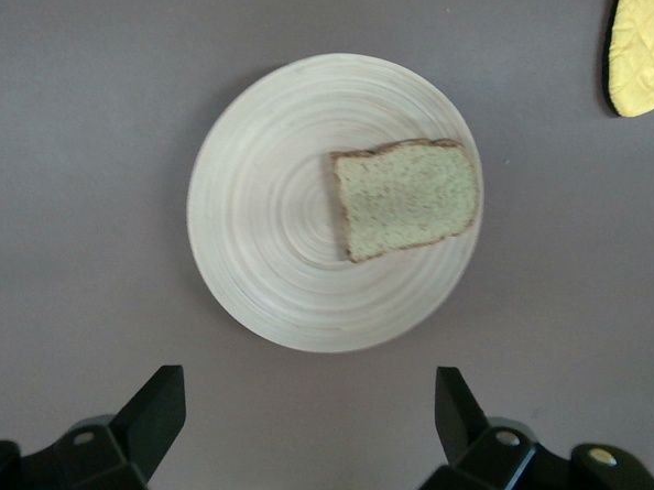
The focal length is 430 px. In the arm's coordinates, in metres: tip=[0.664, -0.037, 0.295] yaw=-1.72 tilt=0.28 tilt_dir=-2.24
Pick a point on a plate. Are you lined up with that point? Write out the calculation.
Plate: pixel (263, 219)
Going straight down, the gripper lands at: (259, 233)
Gap right in the picture ≈ 0.005 m
Gap up in the picture ≈ 0.014 m
Picture right, in the arm's axes = (cos(yaw), sin(yaw)) = (cos(-1.72), sin(-1.72)) = (-0.149, -0.989)
Picture up, in the arm's axes = (-sin(yaw), cos(yaw)) = (0.989, -0.149)
Move = gap right * picture right + gap up * picture up = 0.005 * (-0.149, -0.989) + 0.014 * (0.989, -0.149) = (0.013, -0.007) m
Target = tip + move = (0.664, -0.037) + (0.013, -0.007) = (0.677, -0.044) m
Length of the move = sqrt(0.013^2 + (-0.007)^2) = 0.015 m
Lined up (within 0.02 m)? 0.015 < 0.02, so yes
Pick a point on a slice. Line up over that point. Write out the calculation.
Slice: pixel (407, 193)
Going straight down, the gripper lands at: (259, 233)
Gap right in the picture ≈ 0.151 m
Gap up in the picture ≈ 0.036 m
Picture right, in the arm's axes = (cos(yaw), sin(yaw)) = (cos(-1.72), sin(-1.72)) = (-0.149, -0.989)
Picture up, in the arm's axes = (-sin(yaw), cos(yaw)) = (0.989, -0.149)
Move = gap right * picture right + gap up * picture up = 0.151 * (-0.149, -0.989) + 0.036 * (0.989, -0.149) = (0.013, -0.155) m
Target = tip + move = (0.664, -0.037) + (0.013, -0.155) = (0.677, -0.192) m
Length of the move = sqrt(0.013^2 + (-0.155)^2) = 0.156 m
Lined up before moving (within 0.02 m)? 0.156 >= 0.02, so no
